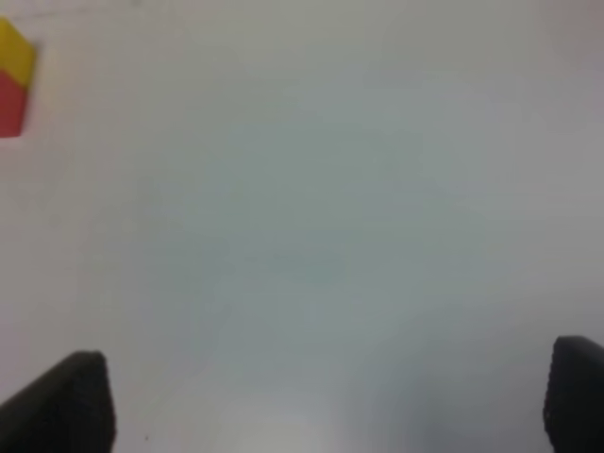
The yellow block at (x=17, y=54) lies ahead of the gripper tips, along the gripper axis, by 13.8 inches.
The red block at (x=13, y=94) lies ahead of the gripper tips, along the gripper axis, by 13.0 inches.
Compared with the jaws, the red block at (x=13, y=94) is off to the left.
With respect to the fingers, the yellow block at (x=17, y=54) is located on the left.
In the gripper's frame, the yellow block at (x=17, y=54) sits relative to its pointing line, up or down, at 1.0 inches up.
